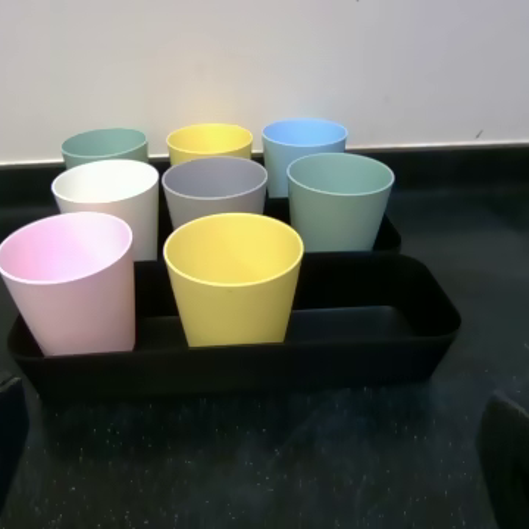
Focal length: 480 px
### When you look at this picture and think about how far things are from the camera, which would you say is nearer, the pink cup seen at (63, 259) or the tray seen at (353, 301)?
the pink cup

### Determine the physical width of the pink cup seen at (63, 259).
6.7 centimetres

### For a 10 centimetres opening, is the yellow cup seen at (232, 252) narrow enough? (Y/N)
Y

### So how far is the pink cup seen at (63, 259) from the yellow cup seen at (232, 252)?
10.7 centimetres

